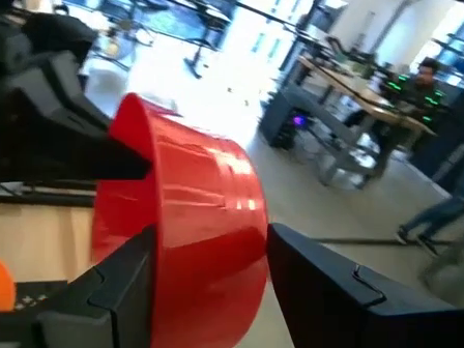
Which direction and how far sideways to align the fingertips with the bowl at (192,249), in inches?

0.4 inches left

